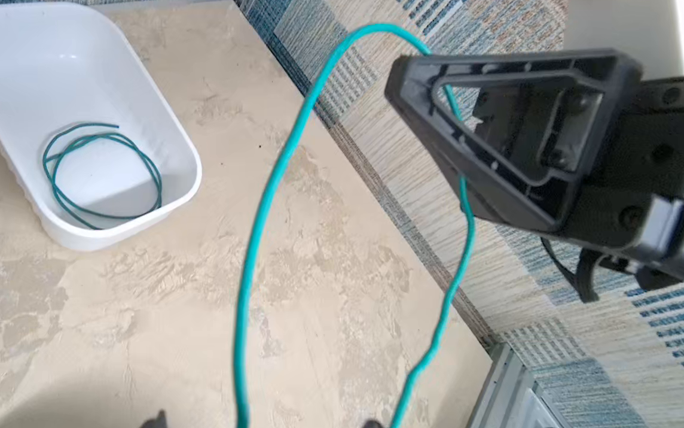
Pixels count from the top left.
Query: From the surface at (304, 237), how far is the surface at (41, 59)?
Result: 0.37 m
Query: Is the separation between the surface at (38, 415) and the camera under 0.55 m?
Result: yes
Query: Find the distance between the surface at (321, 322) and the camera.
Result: 0.50 m
